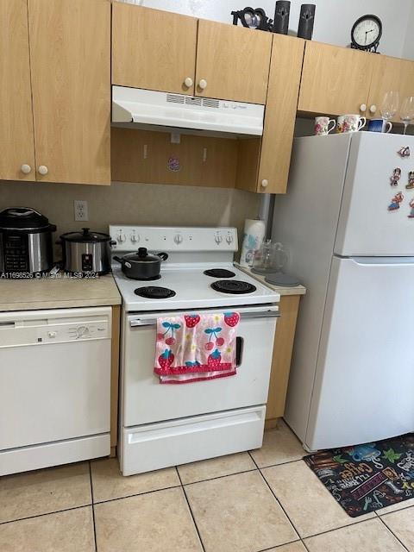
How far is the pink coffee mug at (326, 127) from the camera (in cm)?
210.7
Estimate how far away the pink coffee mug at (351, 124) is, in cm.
196.9
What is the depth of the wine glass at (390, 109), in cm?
205.5
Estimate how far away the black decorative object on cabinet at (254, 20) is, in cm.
202.3
